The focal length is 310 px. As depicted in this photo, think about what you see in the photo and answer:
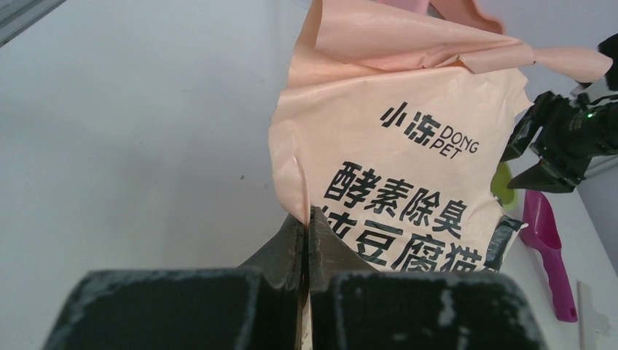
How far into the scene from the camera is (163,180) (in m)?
0.31

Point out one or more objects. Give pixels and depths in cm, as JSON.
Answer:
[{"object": "scoop", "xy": [548, 251], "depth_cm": 52.9}, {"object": "peach-pink bag", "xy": [408, 168], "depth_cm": 15.2}]

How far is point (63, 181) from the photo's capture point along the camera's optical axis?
0.27m

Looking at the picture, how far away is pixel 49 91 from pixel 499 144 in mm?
387

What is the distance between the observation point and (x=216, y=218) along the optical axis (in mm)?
319

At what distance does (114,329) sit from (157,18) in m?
0.48

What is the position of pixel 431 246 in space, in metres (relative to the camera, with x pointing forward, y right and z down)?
(0.172, 0.067, 0.038)

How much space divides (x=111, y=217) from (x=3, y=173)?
0.09 metres

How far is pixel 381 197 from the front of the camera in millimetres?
150

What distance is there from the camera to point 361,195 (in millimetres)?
145

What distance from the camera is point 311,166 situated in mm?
132

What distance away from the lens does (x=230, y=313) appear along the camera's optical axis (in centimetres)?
3.1

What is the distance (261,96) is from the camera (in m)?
0.43

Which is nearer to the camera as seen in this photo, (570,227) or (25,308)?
(25,308)

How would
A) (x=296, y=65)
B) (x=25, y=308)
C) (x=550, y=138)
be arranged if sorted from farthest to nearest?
1. (x=550, y=138)
2. (x=25, y=308)
3. (x=296, y=65)

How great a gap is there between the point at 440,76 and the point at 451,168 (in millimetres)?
50

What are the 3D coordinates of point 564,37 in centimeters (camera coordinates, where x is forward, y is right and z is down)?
(60.2, 49.3, -26.9)
